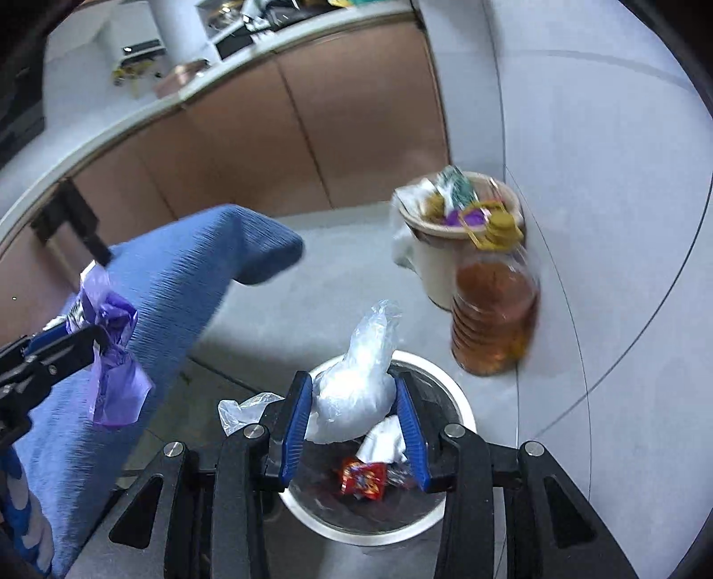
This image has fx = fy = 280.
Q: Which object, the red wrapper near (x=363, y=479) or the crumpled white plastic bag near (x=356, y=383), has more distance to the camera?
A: The red wrapper.
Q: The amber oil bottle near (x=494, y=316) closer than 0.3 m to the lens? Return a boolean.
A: False
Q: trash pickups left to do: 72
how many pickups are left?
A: There are 72 trash pickups left.
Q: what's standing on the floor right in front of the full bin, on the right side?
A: a bottle of amber liquid
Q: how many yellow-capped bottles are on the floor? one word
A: One
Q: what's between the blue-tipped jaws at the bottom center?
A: a crumpled translucent plastic bag
